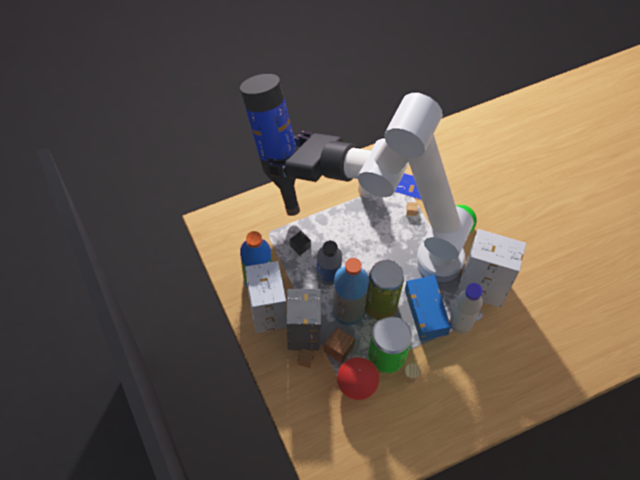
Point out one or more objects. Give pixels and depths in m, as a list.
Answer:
- box (266, 297): 1.571 m

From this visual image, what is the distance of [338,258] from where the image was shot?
165.2cm

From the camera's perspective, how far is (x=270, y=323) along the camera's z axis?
1.644m

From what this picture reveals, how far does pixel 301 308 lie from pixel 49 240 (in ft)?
3.902

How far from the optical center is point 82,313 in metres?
2.359

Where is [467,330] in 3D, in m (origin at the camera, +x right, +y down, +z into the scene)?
(0.291, 0.178, 1.670)

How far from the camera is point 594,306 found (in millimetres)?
1715

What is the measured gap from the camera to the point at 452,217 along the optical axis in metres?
1.579

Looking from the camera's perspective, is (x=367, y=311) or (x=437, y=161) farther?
(x=367, y=311)

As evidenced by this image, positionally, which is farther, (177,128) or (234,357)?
(177,128)

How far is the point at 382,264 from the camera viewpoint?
62.46 inches

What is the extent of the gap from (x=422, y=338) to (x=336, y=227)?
0.999 feet

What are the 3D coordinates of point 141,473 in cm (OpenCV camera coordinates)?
(-45.3, 59.2, 214.9)

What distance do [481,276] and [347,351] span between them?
0.295m

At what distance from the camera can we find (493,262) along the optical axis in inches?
61.91

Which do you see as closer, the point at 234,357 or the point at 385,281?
the point at 385,281

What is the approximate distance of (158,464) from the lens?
119.8 cm

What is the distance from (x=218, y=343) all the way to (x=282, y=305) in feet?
2.581
